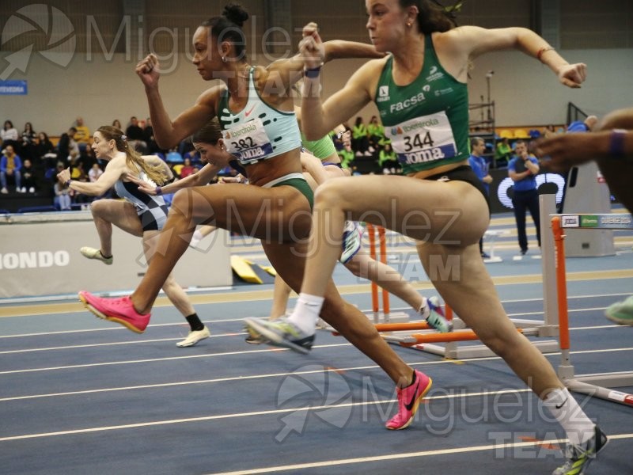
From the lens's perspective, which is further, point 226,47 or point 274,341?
point 226,47

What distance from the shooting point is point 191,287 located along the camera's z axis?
467 inches

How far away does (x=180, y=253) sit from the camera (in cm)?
373

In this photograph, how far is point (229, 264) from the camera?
12.0 metres

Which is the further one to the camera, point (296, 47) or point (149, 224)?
point (296, 47)

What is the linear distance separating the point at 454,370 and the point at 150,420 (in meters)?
2.37

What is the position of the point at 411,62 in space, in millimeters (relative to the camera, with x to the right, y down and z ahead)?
(404, -742, 3355)

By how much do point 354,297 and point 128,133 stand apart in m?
13.0

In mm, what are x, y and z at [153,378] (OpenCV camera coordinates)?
(-1289, 1107, 6214)

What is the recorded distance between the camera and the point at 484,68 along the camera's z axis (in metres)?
27.7

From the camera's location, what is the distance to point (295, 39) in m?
25.4

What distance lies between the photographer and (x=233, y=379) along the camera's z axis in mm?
6014

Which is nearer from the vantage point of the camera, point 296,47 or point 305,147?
point 305,147

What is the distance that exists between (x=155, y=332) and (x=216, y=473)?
16.0 feet

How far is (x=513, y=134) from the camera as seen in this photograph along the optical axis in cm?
2686

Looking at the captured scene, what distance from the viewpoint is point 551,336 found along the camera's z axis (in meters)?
5.86

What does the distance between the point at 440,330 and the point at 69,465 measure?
2740 millimetres

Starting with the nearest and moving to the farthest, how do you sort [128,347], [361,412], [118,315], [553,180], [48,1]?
1. [118,315]
2. [361,412]
3. [128,347]
4. [553,180]
5. [48,1]

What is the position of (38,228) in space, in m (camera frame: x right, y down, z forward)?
(-3.95, -0.13, 11.16)

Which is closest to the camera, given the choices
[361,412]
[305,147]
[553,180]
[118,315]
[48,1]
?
[118,315]

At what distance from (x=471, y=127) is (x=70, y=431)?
21513 mm

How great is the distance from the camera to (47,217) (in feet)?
36.7

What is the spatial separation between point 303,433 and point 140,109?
21779 mm
